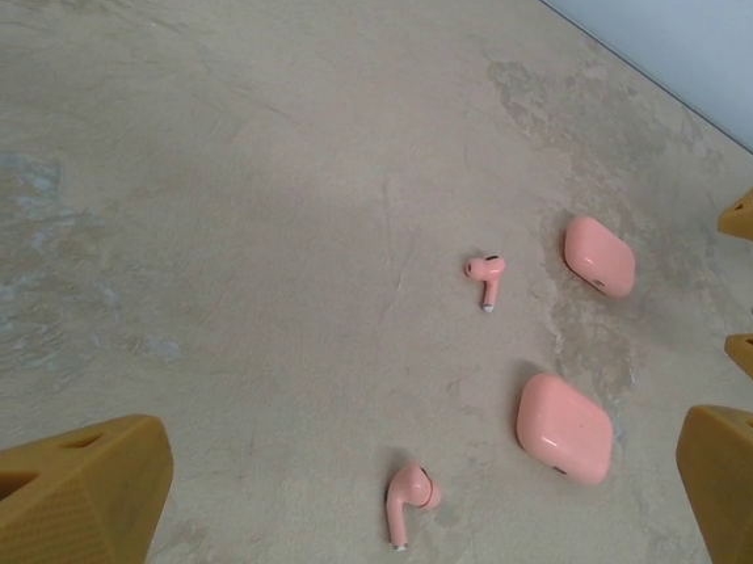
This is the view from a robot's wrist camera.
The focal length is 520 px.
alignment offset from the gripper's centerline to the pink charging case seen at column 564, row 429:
72 millimeters to the right and 126 millimeters down.
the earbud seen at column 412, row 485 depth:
213 millimeters.
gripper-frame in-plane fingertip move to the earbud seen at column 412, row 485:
4 millimeters to the left and 111 millimeters down.
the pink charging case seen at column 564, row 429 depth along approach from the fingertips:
127 millimeters.
